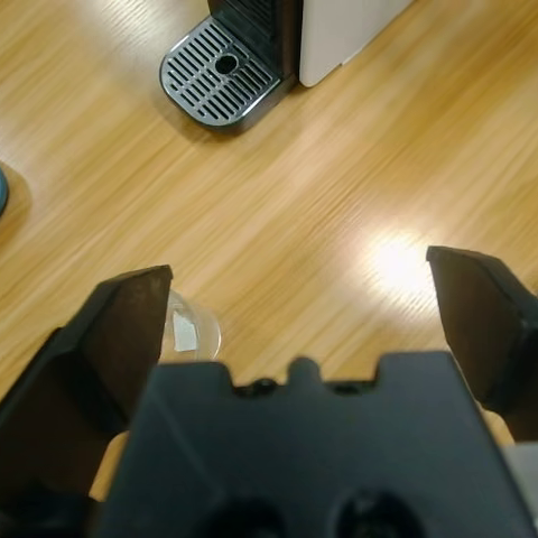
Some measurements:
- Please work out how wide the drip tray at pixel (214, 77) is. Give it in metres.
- Best guess: 0.086 m.
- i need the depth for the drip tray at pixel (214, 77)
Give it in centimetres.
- 27.1 cm, roughly.
